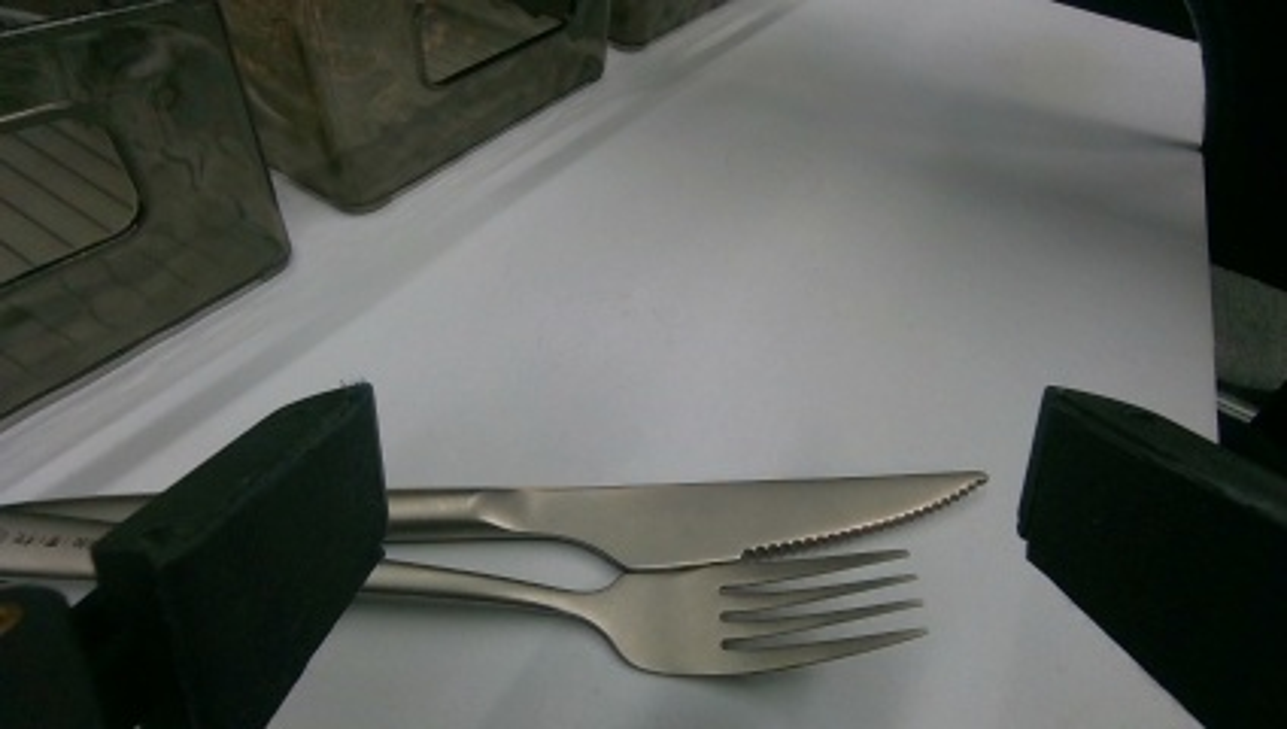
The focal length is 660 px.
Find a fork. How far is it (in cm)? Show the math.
Pixel: (693, 621)
Endpoints: (644, 573), (646, 671)
Apparent size = sqrt((646 - 644)**2 + (671 - 573)**2) = 98 px
True size ~ 2.0 cm
Distance = focal length * true size / apparent size = 660 * 2.0 / 98 = 13.5 cm
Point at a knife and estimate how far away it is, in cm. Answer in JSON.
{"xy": [660, 523], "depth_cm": 15.6}
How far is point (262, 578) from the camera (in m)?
0.063
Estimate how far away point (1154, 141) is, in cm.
33.7
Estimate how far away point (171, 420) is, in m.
0.160
